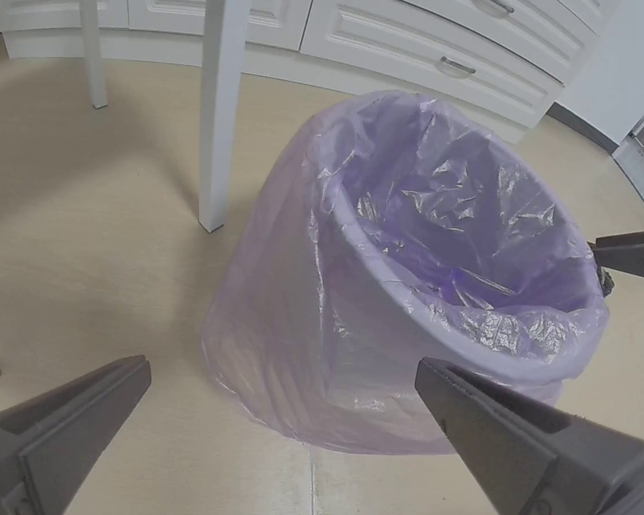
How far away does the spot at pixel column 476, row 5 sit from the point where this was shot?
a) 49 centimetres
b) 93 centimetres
a)
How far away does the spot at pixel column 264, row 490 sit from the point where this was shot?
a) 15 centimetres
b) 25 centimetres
b)
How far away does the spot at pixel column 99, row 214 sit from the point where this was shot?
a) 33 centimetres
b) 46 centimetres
a)
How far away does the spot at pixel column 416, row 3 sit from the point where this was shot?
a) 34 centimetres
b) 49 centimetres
b)
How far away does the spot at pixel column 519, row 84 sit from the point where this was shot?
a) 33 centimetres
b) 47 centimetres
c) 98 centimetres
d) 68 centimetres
d)
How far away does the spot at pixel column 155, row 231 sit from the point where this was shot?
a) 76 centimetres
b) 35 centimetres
b)
